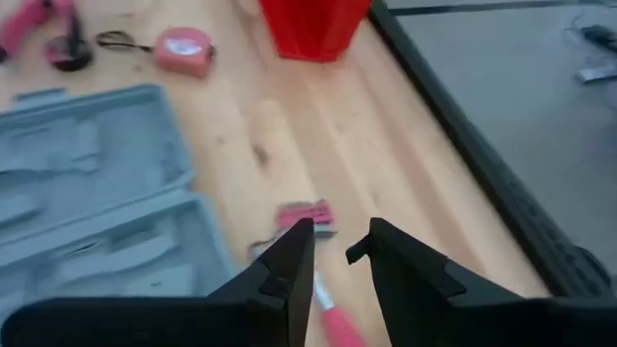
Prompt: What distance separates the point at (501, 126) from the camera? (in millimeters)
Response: Estimated at 1655 mm.

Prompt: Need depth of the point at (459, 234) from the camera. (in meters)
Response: Roughly 0.323 m.

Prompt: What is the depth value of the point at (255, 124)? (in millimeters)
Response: About 348 mm from the camera.

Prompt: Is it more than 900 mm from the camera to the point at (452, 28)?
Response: yes

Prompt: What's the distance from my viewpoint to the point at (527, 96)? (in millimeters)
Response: Somewhere near 1828 mm.

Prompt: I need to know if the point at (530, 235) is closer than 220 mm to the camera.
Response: no

